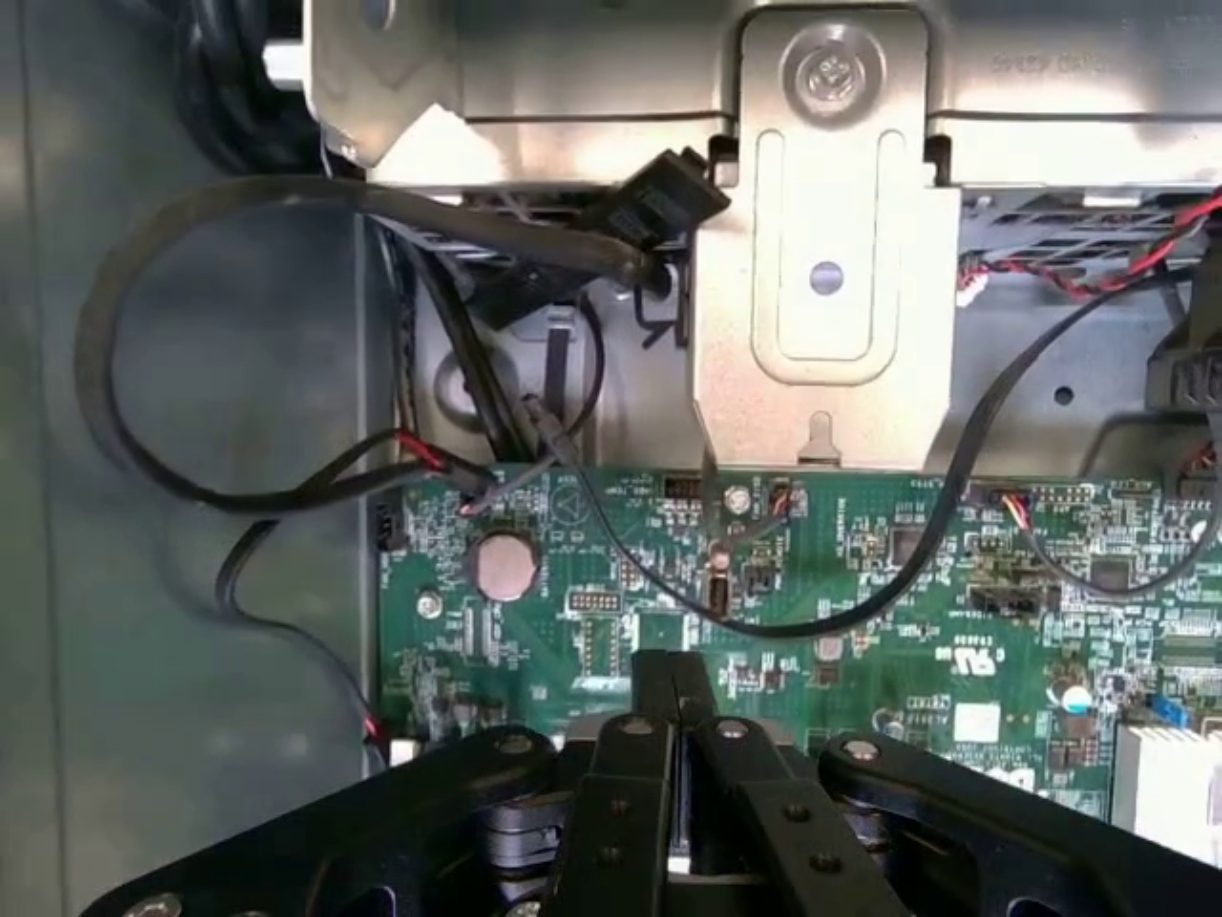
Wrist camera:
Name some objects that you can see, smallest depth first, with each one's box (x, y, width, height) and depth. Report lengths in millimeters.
silver screw: [844, 739, 36, 23], 104 mm
silver screw: [496, 736, 37, 19], 106 mm
black cable: [74, 178, 573, 338], 109 mm
silver screw: [808, 46, 51, 55], 137 mm
silver metal bracket: [691, 8, 269, 462], 142 mm
black cable: [214, 430, 212, 315], 149 mm
red and black wire: [959, 191, 263, 109], 163 mm
black cable: [1020, 413, 202, 187], 218 mm
silver screw: [724, 485, 28, 31], 227 mm
green circuit board: [380, 470, 842, 346], 227 mm
silver screw: [416, 588, 27, 33], 237 mm
black cable: [405, 246, 126, 216], 237 mm
black cable: [567, 294, 40, 143], 240 mm

